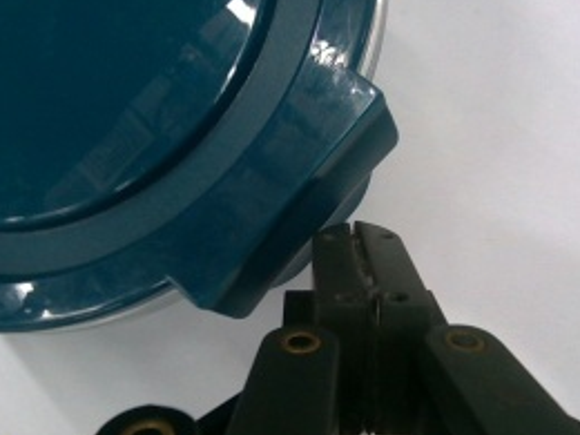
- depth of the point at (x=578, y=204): 14.0 centimetres
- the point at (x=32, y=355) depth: 17.0 centimetres
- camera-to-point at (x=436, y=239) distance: 14.7 centimetres
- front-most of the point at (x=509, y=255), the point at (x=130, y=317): the point at (x=509, y=255)
